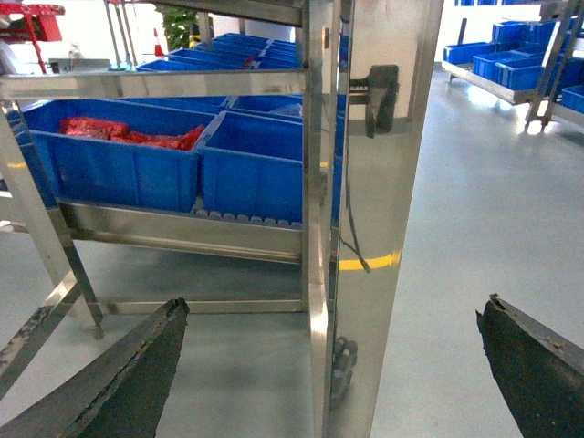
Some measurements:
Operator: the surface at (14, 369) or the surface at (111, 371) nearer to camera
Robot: the surface at (111, 371)
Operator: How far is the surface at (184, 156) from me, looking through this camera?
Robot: about 86.1 cm
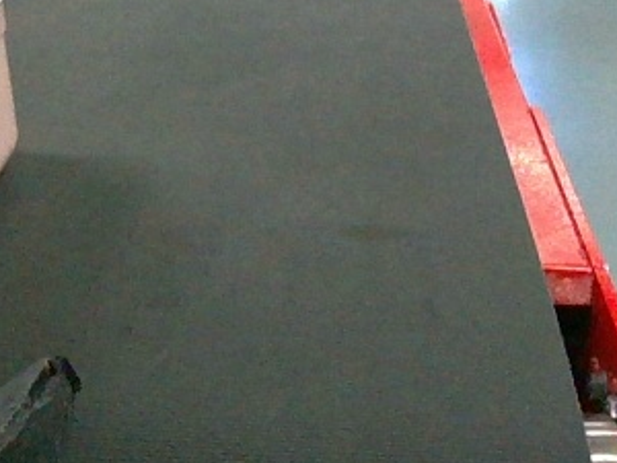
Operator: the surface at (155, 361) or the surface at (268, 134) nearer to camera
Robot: the surface at (155, 361)
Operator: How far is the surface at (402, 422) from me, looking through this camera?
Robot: about 39.3 cm
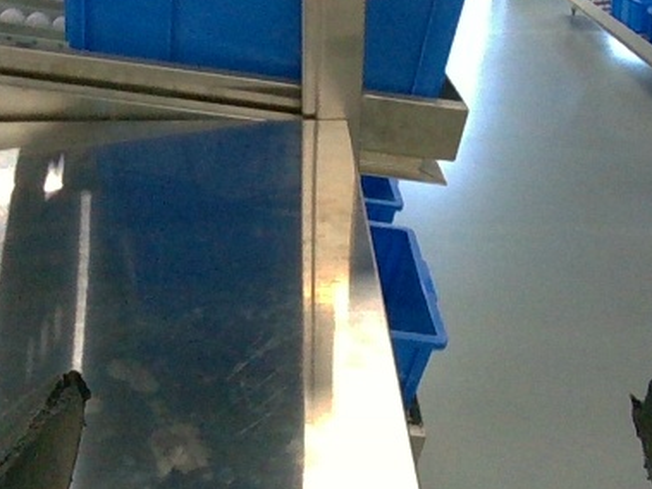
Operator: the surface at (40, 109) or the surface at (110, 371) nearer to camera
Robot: the surface at (110, 371)
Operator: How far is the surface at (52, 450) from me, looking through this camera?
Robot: about 9.1 cm
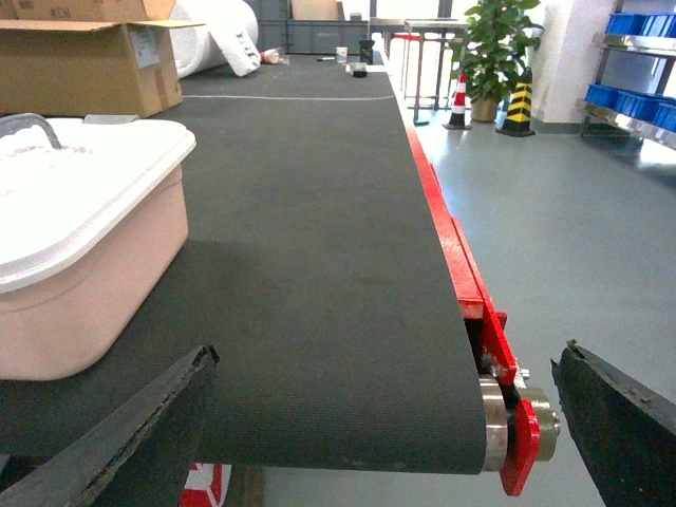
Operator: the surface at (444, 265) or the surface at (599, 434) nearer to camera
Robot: the surface at (599, 434)
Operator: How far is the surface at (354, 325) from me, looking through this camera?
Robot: about 44.7 cm
